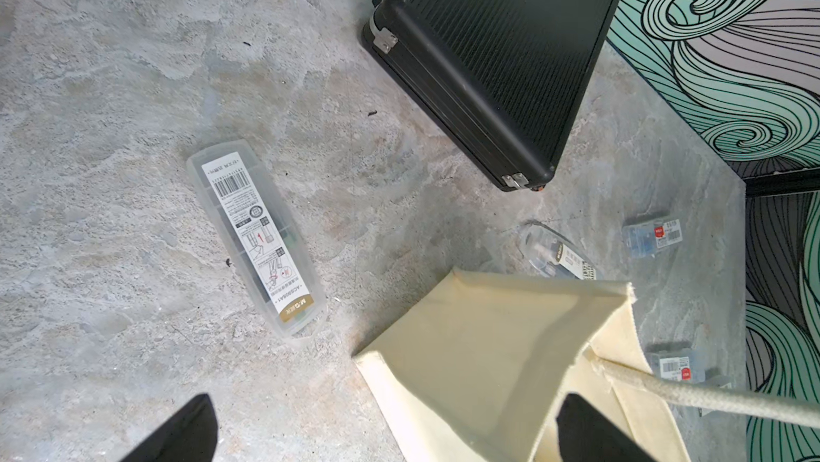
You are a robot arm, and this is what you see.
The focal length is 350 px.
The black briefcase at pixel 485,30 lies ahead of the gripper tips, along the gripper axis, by 27.8 cm.
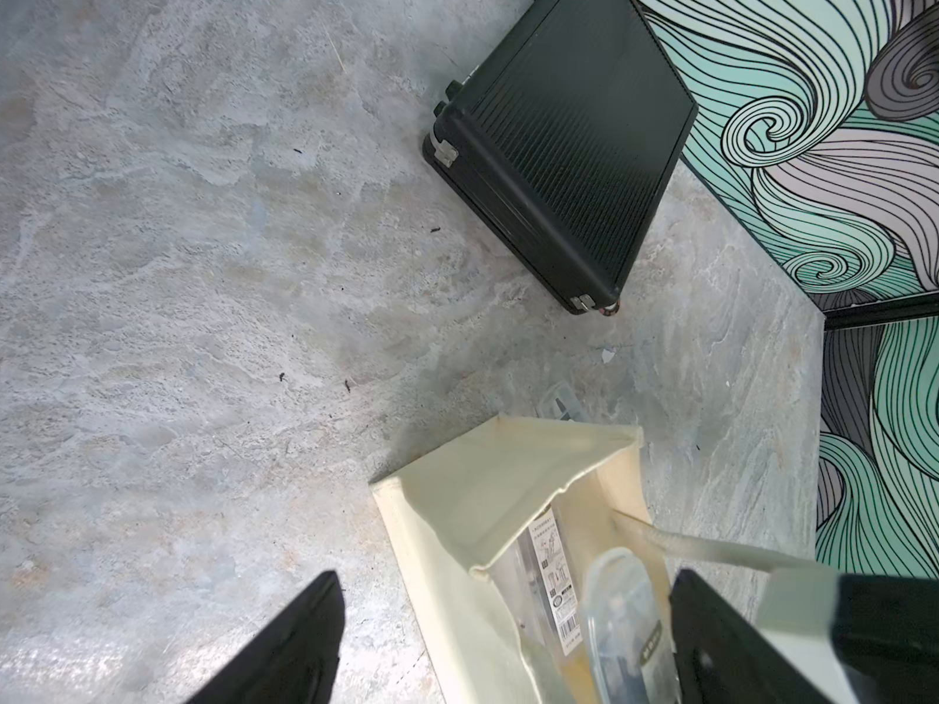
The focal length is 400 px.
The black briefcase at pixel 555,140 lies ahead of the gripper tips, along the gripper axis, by 32.5 cm.
